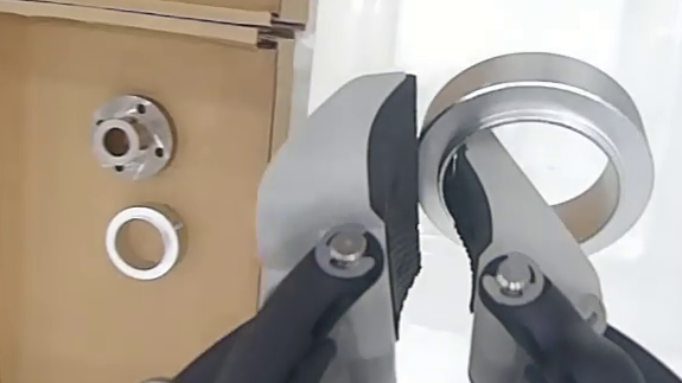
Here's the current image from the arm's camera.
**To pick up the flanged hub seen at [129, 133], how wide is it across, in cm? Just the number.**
5

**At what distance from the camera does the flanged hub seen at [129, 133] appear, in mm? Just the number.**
348

